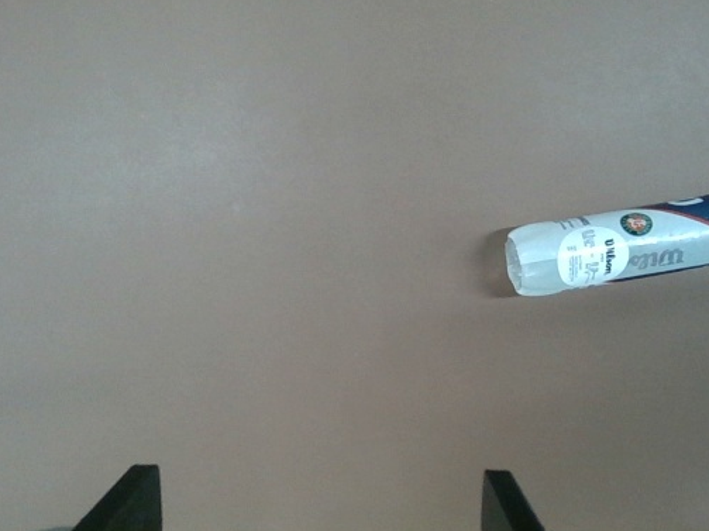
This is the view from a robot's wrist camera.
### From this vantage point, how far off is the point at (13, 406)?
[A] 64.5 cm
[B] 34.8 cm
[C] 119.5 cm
[A] 64.5 cm

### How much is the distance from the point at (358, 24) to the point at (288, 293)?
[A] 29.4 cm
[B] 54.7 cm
[A] 29.4 cm

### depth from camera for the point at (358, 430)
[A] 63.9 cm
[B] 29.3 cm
[A] 63.9 cm

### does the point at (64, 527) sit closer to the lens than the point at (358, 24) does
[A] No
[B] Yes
[A] No

